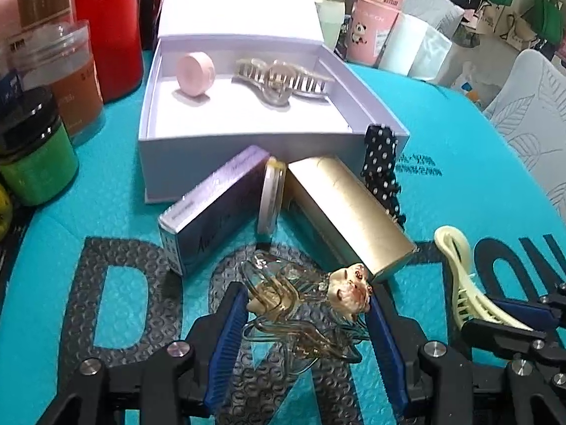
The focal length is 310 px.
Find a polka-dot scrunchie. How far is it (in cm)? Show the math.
Position in the image: (382, 167)
Edge pixels: (362, 179), (396, 175)
Size in the image = √((396 - 362)² + (179 - 175)²) = 34 px
Physical size ≈ 2.6 cm
Distance = focal length · physical size / size in the image = 310 · 2.6 / 34 = 23.7 cm
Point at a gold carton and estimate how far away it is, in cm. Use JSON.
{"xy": [350, 212], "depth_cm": 20.3}
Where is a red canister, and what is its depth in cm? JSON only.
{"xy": [108, 32], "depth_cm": 23.6}
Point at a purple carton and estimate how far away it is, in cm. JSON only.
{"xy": [215, 207], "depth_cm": 17.5}
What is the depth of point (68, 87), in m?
0.197
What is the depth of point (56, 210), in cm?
18.9
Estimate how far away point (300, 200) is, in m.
0.218
